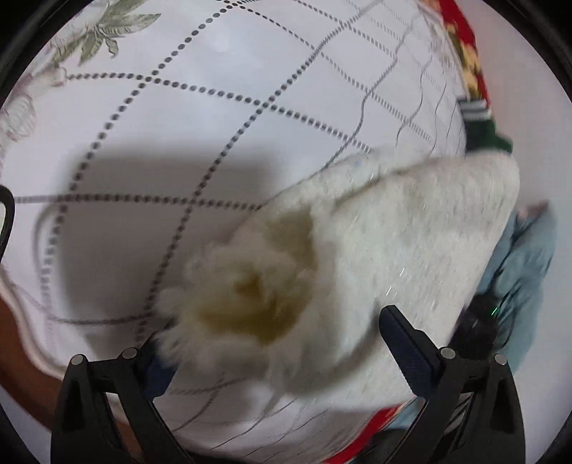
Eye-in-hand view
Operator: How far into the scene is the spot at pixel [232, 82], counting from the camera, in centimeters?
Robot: ~5.7 cm
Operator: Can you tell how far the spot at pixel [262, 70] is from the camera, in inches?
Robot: ~2.4 in
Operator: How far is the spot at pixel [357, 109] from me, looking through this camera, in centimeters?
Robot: ~8.8 cm
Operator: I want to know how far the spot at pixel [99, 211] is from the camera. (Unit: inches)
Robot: ~1.8 in
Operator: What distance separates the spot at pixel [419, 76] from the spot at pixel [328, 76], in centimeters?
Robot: ~11.5 cm
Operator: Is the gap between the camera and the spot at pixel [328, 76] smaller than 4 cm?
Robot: No
